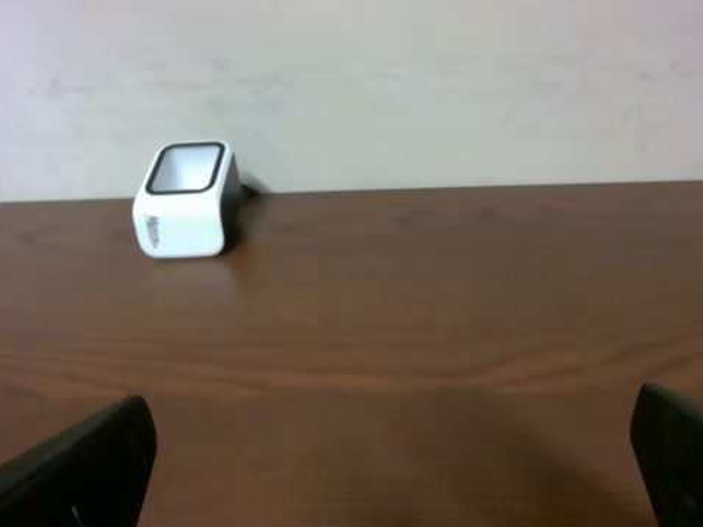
The depth of pixel (552, 88) is 523 mm.
The 3D distance between pixel (552, 88) and pixel (191, 458) comes to 510 mm.
The nearer to the camera, of pixel (148, 217) and pixel (425, 340), is pixel (425, 340).
Pixel (639, 261) is at a depth of 427 mm.
